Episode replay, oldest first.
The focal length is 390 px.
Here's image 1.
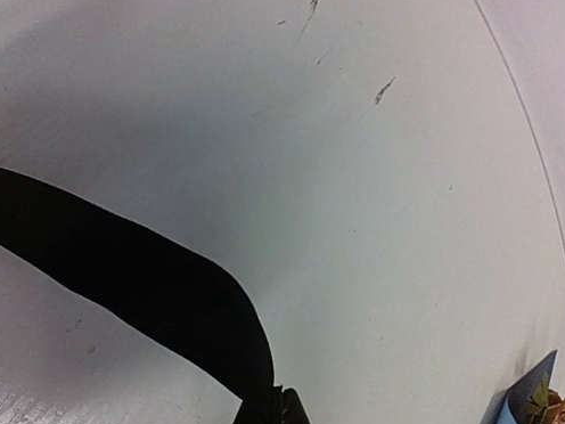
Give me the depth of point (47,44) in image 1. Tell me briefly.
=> Depth: 11.4 centimetres.
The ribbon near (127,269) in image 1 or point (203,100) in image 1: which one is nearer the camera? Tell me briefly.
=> The ribbon near (127,269) in image 1, it seems.
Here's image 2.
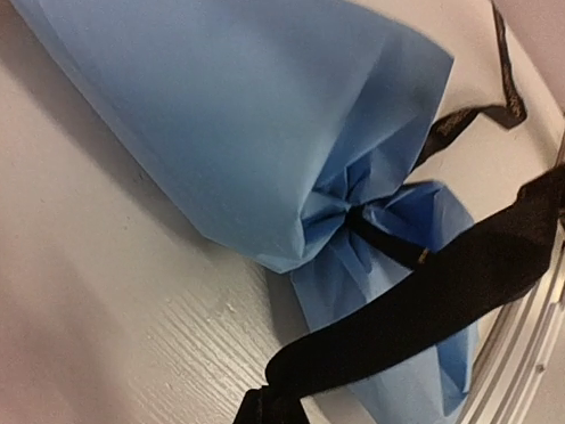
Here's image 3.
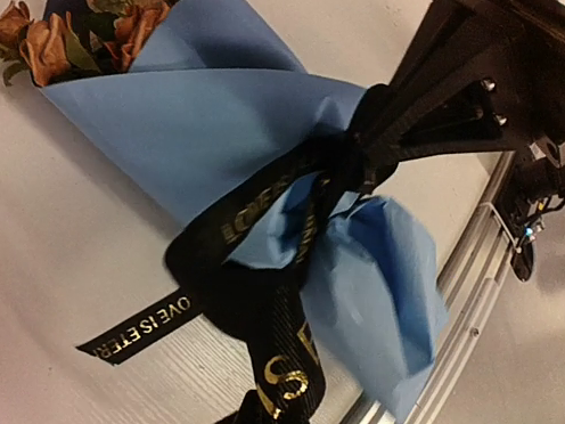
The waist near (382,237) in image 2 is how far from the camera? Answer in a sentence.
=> The camera is 17.9 centimetres from the waist near (382,237) in image 2.
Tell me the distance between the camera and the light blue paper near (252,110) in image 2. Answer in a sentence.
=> Its depth is about 13.3 centimetres.
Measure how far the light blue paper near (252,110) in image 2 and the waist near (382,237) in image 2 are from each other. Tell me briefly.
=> Around 8.8 centimetres, point to point.
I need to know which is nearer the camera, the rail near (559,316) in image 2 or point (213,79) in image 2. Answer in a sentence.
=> That's point (213,79) in image 2.
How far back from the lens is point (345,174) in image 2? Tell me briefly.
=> About 18.7 centimetres.
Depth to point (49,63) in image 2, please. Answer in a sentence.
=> Its depth is about 19.8 centimetres.
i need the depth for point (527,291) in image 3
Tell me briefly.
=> Around 50.7 centimetres.
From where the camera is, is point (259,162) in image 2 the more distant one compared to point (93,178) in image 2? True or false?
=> false
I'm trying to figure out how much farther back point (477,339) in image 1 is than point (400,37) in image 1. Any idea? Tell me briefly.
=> 4.4 centimetres, approximately.
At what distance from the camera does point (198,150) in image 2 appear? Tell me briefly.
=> About 14.1 centimetres from the camera.
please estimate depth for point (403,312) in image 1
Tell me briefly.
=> Depth: 21.2 centimetres.
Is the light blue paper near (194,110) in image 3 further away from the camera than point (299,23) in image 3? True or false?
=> false
